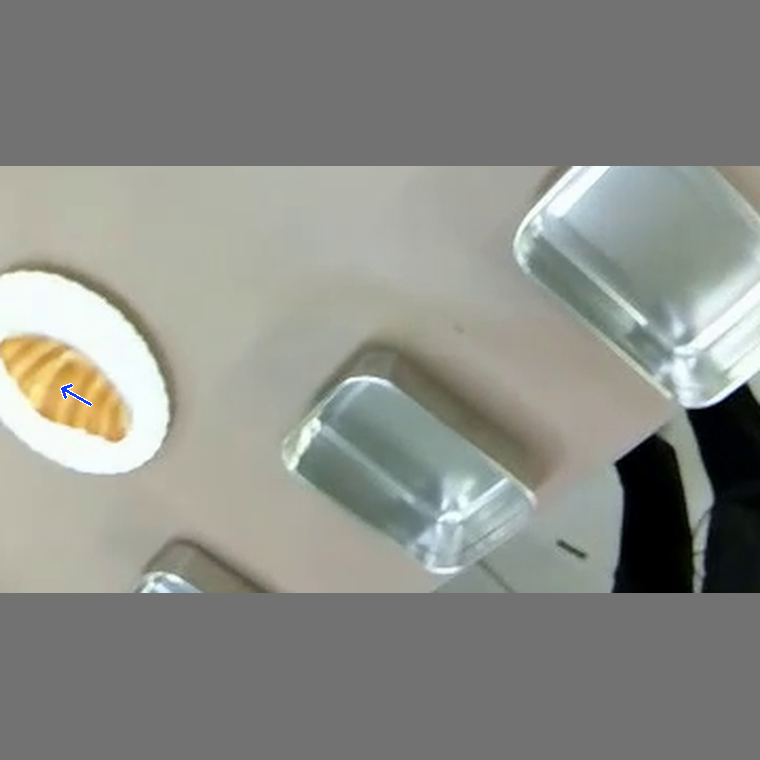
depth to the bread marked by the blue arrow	68 centimeters
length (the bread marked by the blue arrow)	14 centimeters
